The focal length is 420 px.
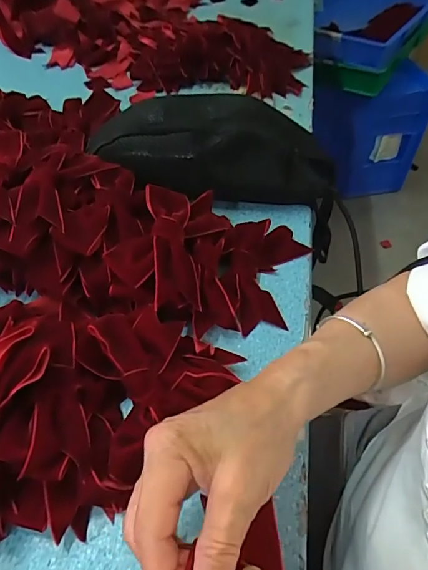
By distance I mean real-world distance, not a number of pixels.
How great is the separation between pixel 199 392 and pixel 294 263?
0.174 meters

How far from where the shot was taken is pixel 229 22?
698 millimetres

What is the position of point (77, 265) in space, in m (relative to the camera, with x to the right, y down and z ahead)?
(-0.115, -0.016, 0.355)

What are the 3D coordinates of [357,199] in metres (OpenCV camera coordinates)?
(0.510, -0.302, 1.505)

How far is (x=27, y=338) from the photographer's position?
277 mm

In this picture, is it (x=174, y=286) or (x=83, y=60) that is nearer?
(x=174, y=286)

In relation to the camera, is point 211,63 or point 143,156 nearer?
point 143,156

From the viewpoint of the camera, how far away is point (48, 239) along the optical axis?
0.348 meters

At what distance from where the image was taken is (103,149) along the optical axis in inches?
17.76

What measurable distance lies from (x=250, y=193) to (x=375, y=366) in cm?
24.4

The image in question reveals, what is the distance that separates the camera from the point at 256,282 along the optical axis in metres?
0.410

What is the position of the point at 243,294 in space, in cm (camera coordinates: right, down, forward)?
(2.7, 0.9, 39.4)

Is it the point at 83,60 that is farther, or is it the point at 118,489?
the point at 83,60

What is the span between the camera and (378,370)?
302 mm

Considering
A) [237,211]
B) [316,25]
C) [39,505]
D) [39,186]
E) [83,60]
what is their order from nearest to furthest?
[39,505] → [39,186] → [237,211] → [83,60] → [316,25]

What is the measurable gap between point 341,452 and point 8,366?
32.7 centimetres

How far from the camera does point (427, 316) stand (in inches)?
12.18

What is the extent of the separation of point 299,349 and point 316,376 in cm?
2.7

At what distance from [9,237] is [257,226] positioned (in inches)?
9.02

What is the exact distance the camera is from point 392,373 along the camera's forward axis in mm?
332

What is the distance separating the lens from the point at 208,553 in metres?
0.198

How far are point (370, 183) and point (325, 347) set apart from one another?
4.385 feet

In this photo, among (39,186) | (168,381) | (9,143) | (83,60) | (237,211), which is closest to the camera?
(168,381)
